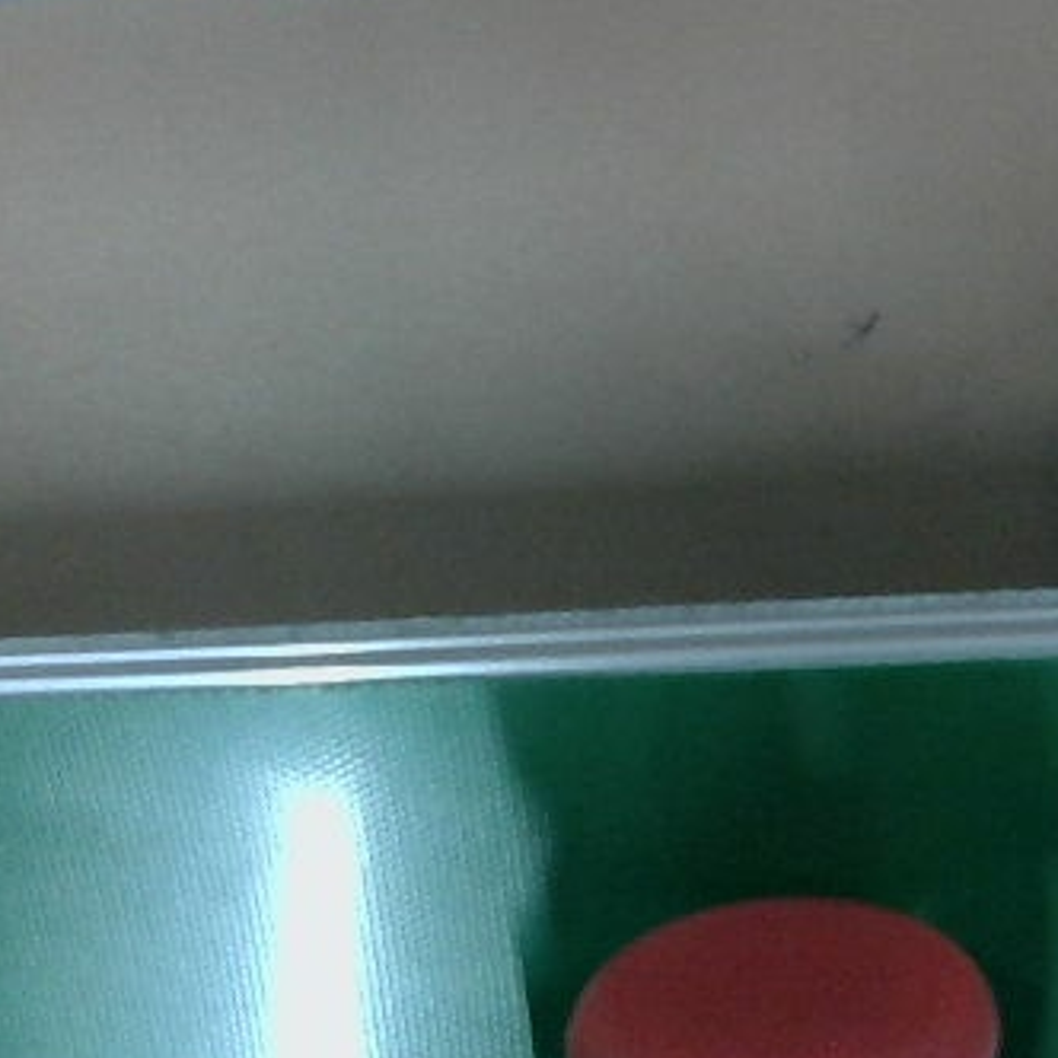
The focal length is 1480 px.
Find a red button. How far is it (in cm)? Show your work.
Pixel: (769, 1040)
Endpoints: (568, 1038), (999, 1038)
Size in the image = 999 - 568 = 431 px
Actual size ≈ 4.0 cm
Distance = focal length · actual size / size in the image = 1480 · 4.0 / 431 = 13.7 cm
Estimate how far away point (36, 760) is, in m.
0.158
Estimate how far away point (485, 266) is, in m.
0.215
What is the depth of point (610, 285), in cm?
21.4
